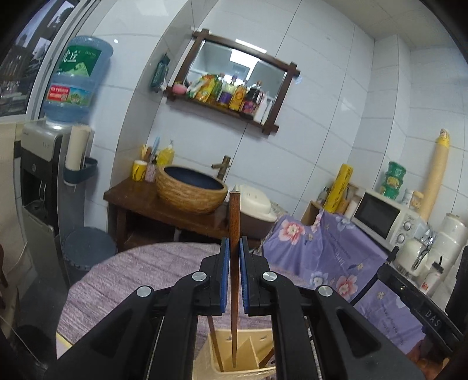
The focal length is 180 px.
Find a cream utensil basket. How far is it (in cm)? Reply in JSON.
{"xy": [257, 342], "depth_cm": 22.2}
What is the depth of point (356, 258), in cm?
74.4
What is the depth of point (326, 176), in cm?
129.2
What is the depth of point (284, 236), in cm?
85.3
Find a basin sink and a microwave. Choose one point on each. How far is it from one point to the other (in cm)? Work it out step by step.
Basin sink: at (190, 190), depth ≈ 75.4 cm
Microwave: at (380, 216), depth ≈ 76.7 cm
Gap across the image ≈ 103.0 cm
Depth gap = 76.7 - 75.4 = 1.3 cm
Distance = sqrt(gap across the image^2 + depth gap^2) = sqrt(103.0^2 + 1.3^2) = 103.0 cm
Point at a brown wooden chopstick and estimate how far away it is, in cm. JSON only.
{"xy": [234, 216], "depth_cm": 11.7}
